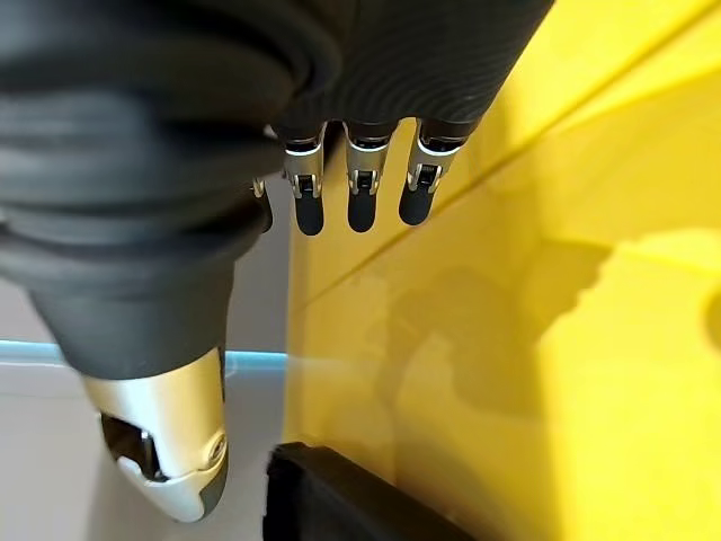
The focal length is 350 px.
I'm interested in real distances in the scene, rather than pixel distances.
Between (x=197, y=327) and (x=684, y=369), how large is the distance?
0.134 meters

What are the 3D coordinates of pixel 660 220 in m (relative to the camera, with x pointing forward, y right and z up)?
(0.112, 0.100, 0.021)

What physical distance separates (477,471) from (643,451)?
3.09 inches

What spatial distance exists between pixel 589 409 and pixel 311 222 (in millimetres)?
135

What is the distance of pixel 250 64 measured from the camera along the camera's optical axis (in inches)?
1.86

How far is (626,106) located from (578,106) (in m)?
0.018

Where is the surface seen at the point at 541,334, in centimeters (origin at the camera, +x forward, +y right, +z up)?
(14.7, 8.2, -1.9)

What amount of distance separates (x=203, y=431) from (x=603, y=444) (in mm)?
130

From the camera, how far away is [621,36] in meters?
0.125

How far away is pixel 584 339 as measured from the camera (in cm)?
13.1

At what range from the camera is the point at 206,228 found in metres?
0.057

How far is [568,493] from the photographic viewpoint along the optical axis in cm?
13.3

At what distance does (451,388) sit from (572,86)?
0.487 ft

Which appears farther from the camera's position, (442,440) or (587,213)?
(442,440)

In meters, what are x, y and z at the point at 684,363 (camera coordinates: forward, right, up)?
(0.104, 0.100, -0.022)

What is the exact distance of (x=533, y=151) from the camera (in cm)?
15.7

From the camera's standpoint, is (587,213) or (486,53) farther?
(587,213)

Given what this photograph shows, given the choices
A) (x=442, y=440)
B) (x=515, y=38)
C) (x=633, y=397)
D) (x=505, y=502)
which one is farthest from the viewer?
(x=442, y=440)

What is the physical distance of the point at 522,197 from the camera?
16.0 centimetres

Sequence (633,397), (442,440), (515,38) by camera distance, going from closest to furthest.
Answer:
(515,38)
(633,397)
(442,440)

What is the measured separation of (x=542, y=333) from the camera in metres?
0.147

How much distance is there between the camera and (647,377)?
4.43 inches

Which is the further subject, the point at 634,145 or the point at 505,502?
the point at 505,502
